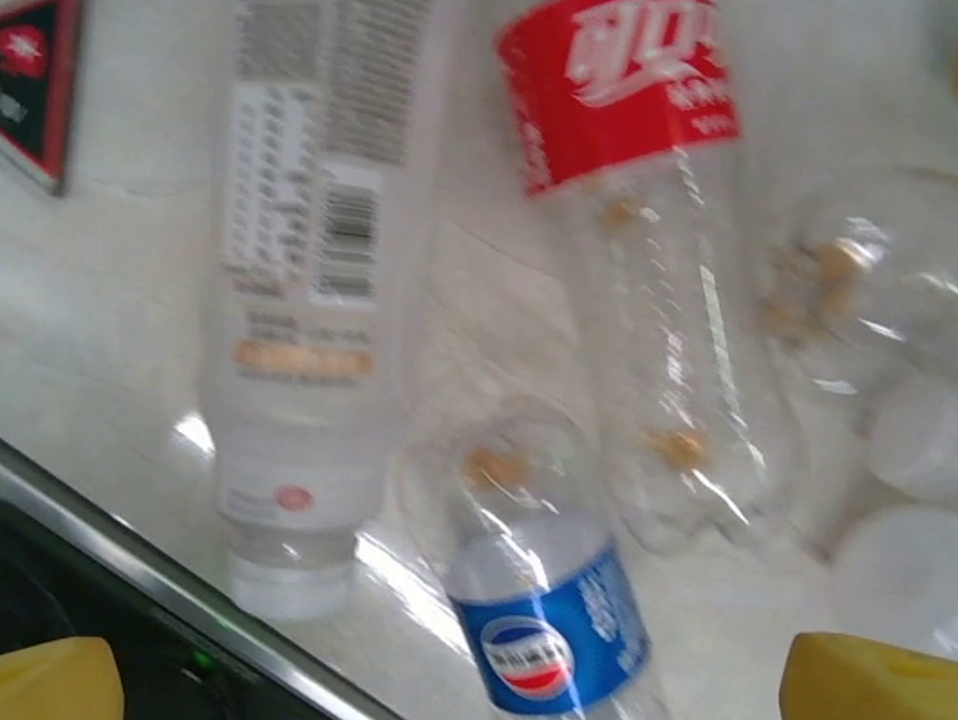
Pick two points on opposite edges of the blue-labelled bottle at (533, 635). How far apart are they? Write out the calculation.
True size: about 5.2 cm
Edge pixels: (473, 656), (635, 602)
Size in the image = sqrt((635 - 473)^2 + (656 - 602)^2) = 171 px
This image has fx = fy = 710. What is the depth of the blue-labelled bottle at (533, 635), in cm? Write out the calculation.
Depth = focal length * true size / size in the image = 710 * 5.2 / 171 = 21.6 cm
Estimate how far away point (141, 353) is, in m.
0.247
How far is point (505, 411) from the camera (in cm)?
25.4
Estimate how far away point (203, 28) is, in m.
0.229
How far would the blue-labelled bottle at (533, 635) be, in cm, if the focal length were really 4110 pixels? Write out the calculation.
Depth = focal length * true size / size in the image = 4110 * 5.2 / 171 = 125.0 cm
